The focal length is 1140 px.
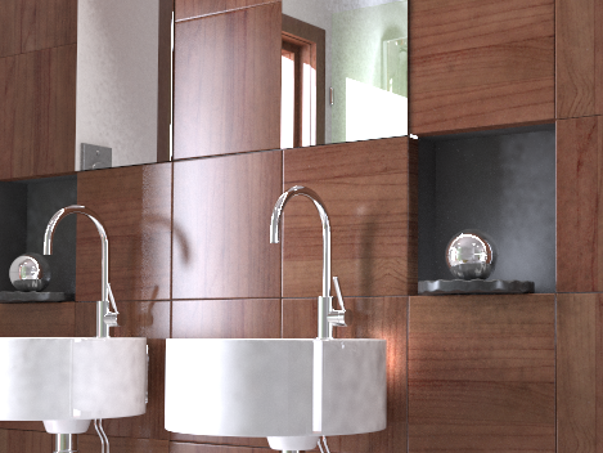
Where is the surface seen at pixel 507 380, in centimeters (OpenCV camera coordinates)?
(38, 29, 209)

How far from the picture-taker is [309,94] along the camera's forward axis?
7.93 ft

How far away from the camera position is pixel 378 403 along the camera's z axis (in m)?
2.06

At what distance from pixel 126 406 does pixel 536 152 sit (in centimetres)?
100

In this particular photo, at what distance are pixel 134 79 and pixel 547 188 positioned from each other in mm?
1054

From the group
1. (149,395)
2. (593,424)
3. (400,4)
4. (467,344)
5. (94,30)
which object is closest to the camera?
(593,424)

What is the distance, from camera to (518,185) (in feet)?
7.34

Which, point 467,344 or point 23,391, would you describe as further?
point 23,391

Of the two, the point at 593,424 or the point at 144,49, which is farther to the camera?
the point at 144,49

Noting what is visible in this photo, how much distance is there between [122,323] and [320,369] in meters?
0.81

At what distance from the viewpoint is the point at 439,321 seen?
2189 millimetres

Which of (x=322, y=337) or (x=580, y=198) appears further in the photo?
(x=322, y=337)

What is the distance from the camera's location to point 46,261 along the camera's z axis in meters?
2.88

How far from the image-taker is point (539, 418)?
2.04m

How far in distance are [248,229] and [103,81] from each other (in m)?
0.59

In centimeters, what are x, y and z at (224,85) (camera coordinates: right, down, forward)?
(-17, -31, 257)

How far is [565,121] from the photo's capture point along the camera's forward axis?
2065 mm

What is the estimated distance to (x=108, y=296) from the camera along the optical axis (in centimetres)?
267

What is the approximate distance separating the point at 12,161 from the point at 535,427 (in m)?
1.58

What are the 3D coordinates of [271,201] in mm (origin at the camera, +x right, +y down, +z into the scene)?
(-62, -53, 2462)

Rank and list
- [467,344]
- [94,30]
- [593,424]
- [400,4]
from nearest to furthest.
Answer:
[593,424], [467,344], [400,4], [94,30]

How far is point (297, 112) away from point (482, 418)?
30.1 inches

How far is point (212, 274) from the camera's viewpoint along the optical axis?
2.55 meters
